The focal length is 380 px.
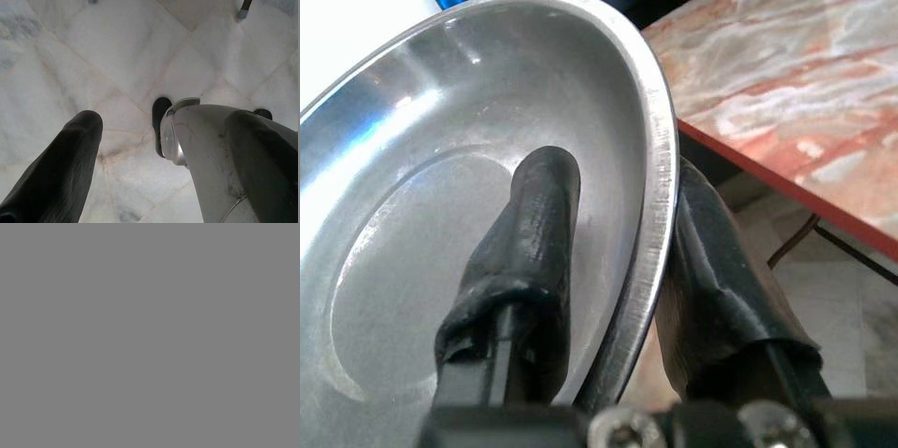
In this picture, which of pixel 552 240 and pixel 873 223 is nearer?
pixel 552 240

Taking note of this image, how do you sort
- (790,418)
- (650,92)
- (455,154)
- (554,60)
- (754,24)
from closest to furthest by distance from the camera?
(790,418) < (650,92) < (554,60) < (455,154) < (754,24)

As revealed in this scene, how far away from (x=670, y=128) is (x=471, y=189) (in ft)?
0.312

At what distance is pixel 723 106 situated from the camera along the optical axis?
37.6 cm

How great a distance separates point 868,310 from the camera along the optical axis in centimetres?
87.7

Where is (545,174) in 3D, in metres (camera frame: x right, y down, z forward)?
(-0.010, -0.009, 0.076)

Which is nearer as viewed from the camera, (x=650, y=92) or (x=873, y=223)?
(x=650, y=92)

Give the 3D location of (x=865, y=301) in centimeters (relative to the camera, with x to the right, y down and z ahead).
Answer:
(64.2, 19.7, 89.2)

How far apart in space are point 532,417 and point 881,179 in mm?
240

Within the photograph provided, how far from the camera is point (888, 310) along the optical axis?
2.819ft

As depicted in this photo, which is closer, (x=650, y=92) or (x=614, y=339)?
(x=614, y=339)

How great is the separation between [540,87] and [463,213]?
5.6 centimetres

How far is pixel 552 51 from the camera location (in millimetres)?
133

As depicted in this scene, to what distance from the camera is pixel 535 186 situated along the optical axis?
0.239ft

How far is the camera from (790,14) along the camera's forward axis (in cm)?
46.8

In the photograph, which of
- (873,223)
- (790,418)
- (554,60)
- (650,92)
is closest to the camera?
(790,418)

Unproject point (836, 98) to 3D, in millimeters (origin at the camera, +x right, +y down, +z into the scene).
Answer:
(189, -96, 294)

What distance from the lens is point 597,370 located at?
0.061 meters

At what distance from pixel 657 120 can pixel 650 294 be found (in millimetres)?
37

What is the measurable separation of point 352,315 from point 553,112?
0.355ft

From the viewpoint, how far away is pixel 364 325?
13.7 centimetres

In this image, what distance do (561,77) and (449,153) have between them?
0.065 meters

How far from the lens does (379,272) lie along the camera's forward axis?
0.149m
